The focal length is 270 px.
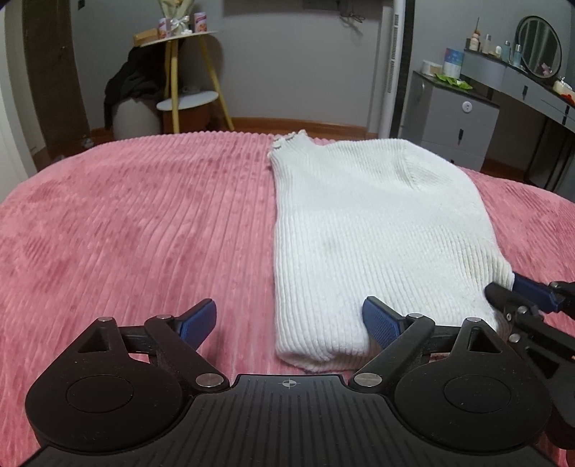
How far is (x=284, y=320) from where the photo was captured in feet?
0.486

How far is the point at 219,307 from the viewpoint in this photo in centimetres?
18.5

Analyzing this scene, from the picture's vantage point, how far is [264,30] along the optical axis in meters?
1.187

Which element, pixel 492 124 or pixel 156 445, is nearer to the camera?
pixel 156 445

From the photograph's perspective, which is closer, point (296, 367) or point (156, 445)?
point (156, 445)

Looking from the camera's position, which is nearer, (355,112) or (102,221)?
(102,221)

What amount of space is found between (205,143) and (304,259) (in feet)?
0.943

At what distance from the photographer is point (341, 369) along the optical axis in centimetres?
14.7

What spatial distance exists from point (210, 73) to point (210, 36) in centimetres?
26.8

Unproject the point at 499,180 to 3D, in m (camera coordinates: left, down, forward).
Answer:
(-0.351, -0.095, 0.335)

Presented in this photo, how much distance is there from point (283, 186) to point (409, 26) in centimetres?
120.9

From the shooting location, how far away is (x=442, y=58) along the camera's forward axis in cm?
101.1

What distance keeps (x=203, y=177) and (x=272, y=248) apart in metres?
0.143

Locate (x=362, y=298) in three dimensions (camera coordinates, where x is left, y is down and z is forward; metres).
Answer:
(-0.042, 0.034, 0.145)

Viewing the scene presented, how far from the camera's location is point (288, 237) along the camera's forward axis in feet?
0.622

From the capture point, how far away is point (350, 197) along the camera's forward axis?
22.6 cm

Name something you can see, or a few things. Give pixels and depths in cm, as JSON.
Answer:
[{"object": "pink bed", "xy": [125, 233], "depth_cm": 23.6}, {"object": "white sweater", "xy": [377, 230], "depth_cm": 18.6}]

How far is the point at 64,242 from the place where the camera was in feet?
0.739
